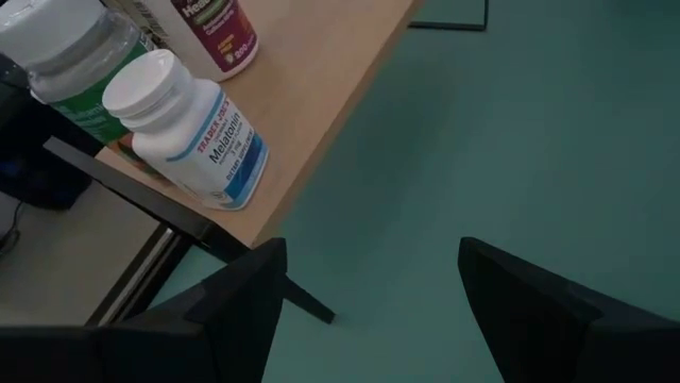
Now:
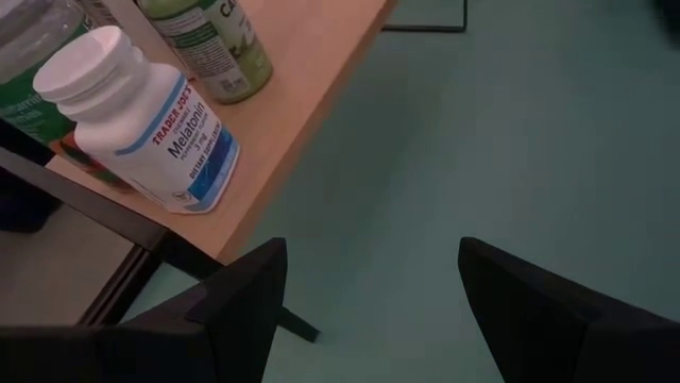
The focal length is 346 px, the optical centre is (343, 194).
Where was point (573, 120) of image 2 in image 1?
[586, 126]
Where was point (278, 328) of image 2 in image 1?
[295, 311]
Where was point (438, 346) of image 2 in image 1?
[441, 334]
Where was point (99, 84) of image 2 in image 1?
[156, 103]
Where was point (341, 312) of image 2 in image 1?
[354, 298]
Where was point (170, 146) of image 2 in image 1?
[211, 153]
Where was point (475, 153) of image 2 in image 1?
[488, 155]
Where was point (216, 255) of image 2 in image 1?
[249, 244]
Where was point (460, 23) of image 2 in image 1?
[481, 22]
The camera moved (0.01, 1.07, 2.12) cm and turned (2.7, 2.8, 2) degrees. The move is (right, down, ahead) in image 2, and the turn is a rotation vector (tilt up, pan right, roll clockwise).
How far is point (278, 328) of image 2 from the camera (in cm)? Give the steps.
Match in image 1: (295, 311)
Lens distortion: small
Without the rotation = (295, 311) rotated by (-2.7, -2.8, -2) degrees = (281, 332)
Parallax in y = 332 - 328 = 4 px, too small to triangulate
Depth by eye ≈ 28.6 cm
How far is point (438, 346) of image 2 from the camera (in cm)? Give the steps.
Match in image 1: (441, 334)
Lens distortion: small
Without the rotation = (441, 334) rotated by (-2.7, -2.8, -2) degrees = (430, 348)
Parallax in x = 430 - 438 = -8 px, too small to triangulate
Depth by eye ≈ 24.5 cm
